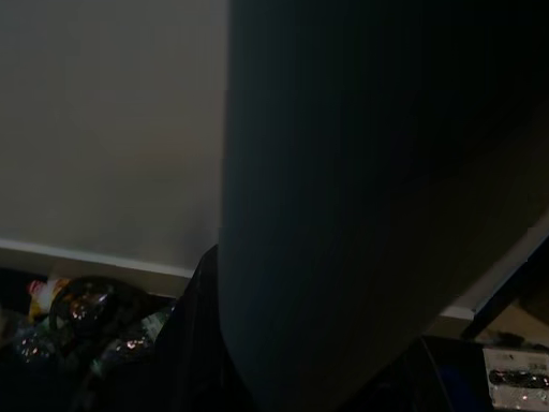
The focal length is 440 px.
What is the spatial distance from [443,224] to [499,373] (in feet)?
2.890

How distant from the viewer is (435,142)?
4.0 cm

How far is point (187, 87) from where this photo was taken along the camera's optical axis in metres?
0.487

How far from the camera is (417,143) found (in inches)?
1.59

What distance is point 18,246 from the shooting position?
793 millimetres

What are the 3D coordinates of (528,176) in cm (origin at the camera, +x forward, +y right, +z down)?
(4.3, 2.5, -0.3)

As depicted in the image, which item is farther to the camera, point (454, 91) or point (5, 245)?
point (5, 245)

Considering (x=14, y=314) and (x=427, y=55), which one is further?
(x=14, y=314)

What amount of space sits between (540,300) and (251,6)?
37.73 inches

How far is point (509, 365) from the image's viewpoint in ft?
2.579

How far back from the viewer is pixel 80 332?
0.743 meters

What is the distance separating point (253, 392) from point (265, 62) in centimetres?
4.8

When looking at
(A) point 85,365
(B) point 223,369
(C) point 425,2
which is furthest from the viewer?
(A) point 85,365

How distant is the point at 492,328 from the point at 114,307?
0.717m

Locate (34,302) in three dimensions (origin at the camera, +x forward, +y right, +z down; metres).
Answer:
(0.787, -0.451, 0.181)

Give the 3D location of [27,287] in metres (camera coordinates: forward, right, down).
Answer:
(0.829, -0.490, 0.161)

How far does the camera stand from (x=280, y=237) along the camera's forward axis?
5.0 centimetres

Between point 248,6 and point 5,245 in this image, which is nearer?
point 248,6

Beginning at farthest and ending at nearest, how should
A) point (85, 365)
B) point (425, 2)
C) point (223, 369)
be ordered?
point (85, 365) > point (223, 369) > point (425, 2)

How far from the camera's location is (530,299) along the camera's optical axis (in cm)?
84.4

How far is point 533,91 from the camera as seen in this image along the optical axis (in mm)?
38

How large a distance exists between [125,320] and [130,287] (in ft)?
0.208

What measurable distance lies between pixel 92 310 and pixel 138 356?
12.0 centimetres
